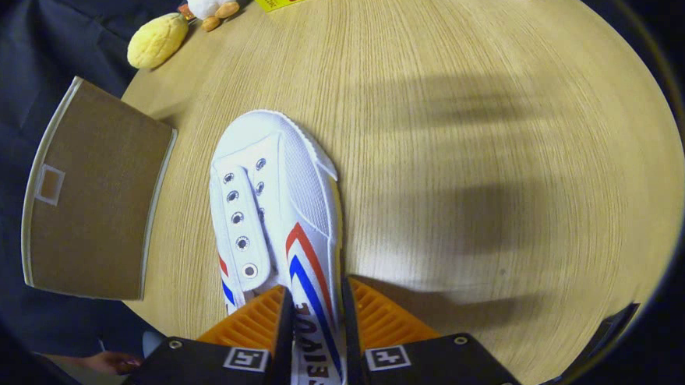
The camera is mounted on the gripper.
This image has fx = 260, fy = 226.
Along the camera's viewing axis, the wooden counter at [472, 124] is 0.157 meters out.
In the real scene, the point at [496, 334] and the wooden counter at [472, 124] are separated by 0.164 meters, point to point.
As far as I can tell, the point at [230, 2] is 0.316 meters from the camera.
